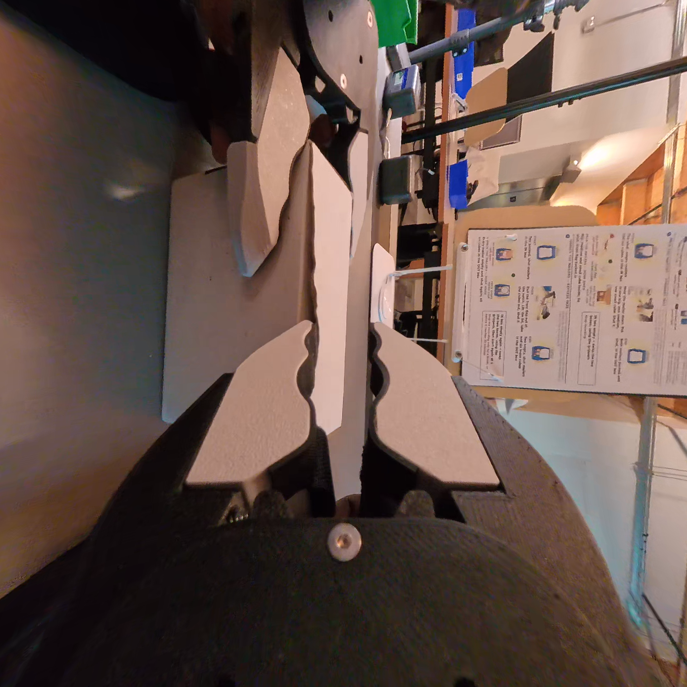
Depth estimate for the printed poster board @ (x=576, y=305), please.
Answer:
19.7 inches
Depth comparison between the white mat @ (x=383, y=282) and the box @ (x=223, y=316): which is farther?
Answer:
the white mat
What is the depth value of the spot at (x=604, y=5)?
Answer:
138.8 inches
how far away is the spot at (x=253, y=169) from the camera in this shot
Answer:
4.8 inches
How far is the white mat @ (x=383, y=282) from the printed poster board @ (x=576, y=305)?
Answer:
13.6 inches
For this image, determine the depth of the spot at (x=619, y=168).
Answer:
161.3 inches
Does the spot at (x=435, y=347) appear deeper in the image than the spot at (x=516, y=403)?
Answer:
no
